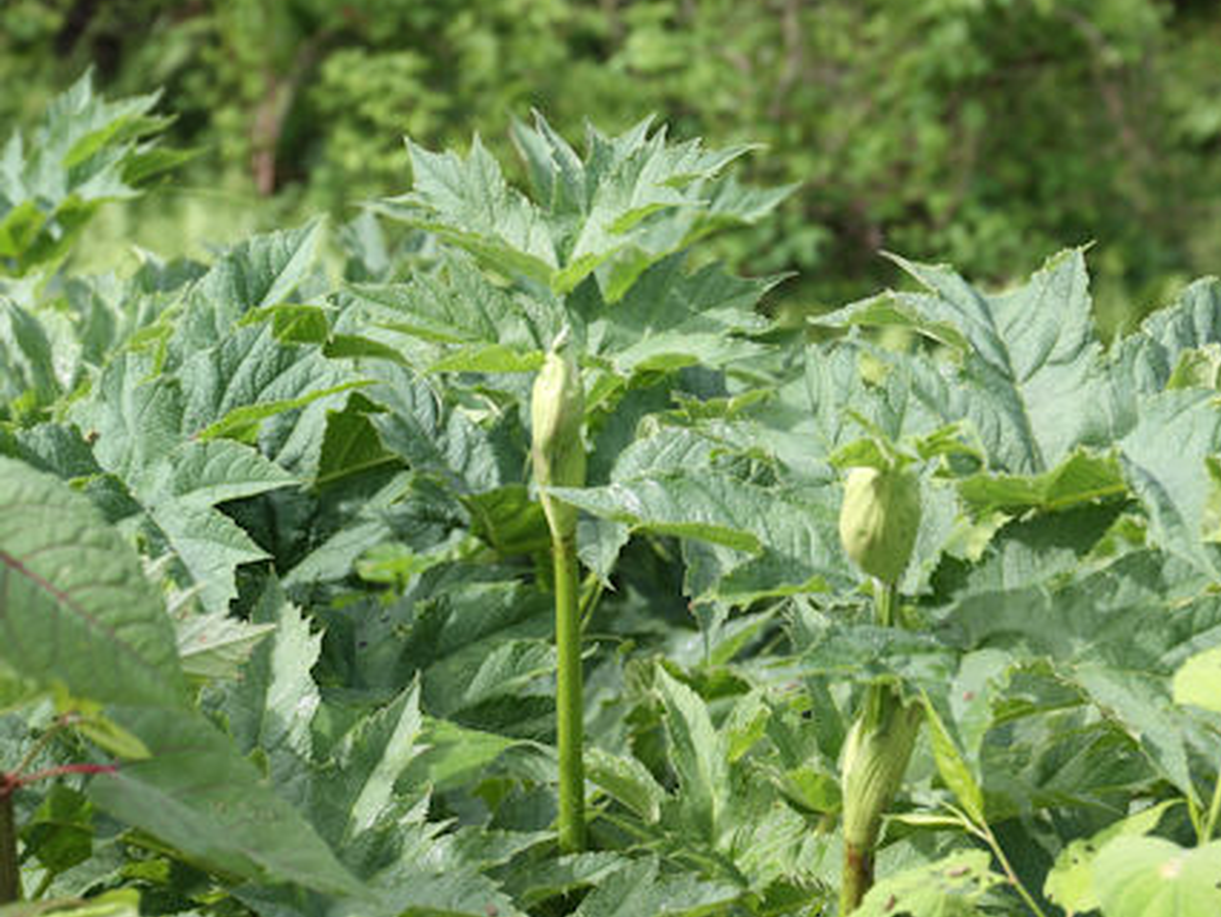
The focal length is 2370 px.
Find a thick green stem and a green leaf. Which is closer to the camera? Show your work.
Thick green stem: pixel (568, 694), depth ≈ 150.2 cm
Green leaf: pixel (577, 204), depth ≈ 177.7 cm
Compare the depths: 150.2 < 177.7
Answer: thick green stem
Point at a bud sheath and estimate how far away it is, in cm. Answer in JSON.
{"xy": [881, 520], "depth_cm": 134.7}
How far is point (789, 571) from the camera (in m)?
1.413
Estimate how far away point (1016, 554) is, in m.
1.440
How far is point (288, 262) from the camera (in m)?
1.868
